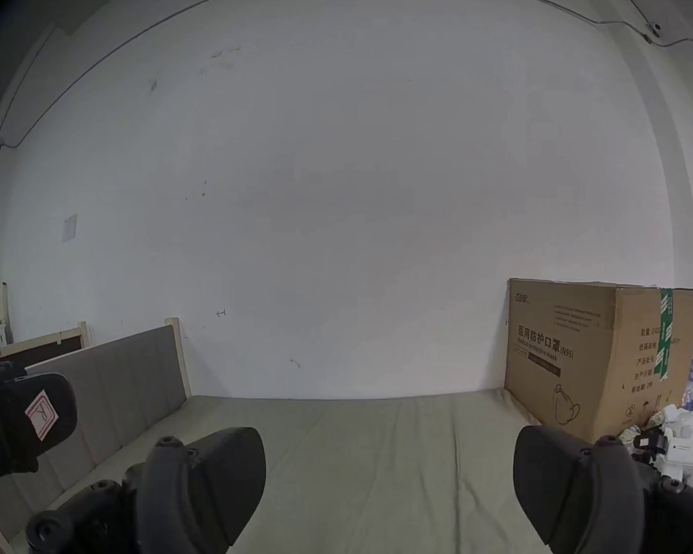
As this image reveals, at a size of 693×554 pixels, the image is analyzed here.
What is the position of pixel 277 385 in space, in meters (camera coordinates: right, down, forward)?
(-0.313, 0.462, 1.111)

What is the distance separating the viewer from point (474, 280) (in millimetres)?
1030

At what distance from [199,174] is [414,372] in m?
1.327

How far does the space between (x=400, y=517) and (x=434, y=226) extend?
3.223 ft

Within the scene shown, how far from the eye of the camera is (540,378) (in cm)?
72.9

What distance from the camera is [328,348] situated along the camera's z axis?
1.088 m

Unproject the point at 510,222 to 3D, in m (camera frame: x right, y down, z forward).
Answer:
(0.684, -0.252, 1.009)

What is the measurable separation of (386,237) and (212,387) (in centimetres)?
104.6

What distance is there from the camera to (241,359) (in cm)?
112.9

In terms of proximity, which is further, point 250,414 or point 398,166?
point 398,166

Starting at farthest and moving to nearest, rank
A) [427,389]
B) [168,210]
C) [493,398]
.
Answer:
[168,210] > [427,389] > [493,398]

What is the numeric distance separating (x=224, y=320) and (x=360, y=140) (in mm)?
958

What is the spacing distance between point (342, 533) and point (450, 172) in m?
1.239

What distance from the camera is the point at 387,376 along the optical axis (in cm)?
106.3

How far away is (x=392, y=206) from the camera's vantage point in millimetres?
1062

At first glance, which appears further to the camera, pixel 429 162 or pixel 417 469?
pixel 429 162

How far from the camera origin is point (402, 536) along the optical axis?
358 mm

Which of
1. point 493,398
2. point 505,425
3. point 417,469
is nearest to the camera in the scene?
point 417,469

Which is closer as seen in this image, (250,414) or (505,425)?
(505,425)

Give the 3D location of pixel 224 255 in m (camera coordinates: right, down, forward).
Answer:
(-0.532, -0.102, 1.133)

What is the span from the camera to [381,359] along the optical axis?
41.97 inches

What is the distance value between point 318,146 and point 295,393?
1054 millimetres

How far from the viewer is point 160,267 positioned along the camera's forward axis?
1.172 m
